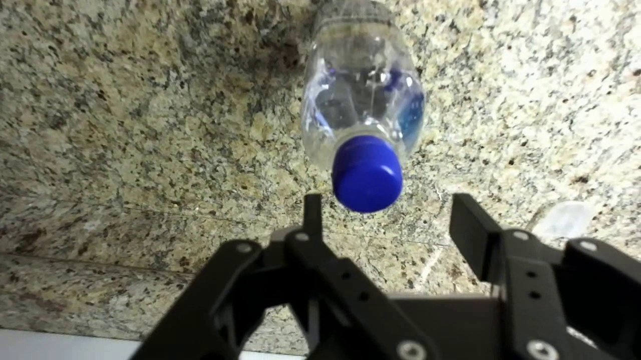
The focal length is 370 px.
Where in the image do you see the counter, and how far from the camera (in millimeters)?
(150, 124), 347 millimeters

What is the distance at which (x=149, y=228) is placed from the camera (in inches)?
15.87

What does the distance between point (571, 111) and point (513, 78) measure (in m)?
0.069

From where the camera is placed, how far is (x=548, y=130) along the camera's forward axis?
0.342 m

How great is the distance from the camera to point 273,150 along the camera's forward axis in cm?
36.3

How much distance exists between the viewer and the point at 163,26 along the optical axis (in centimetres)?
28.7

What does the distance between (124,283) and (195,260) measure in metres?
0.067

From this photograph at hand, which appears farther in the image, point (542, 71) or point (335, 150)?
point (542, 71)

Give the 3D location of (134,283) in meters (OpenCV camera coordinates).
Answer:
(-0.174, 0.095, 0.340)

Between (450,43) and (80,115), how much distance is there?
0.334 m

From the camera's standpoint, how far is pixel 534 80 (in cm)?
31.0

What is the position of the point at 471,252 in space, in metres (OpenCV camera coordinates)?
(0.059, 0.028, 0.145)

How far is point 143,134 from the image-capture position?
354mm

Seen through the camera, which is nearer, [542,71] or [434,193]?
[542,71]

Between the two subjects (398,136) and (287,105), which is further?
(287,105)

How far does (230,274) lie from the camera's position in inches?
4.05

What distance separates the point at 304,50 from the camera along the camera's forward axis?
29.8 centimetres

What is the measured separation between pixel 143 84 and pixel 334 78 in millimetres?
220

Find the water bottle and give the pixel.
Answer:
[357,90]
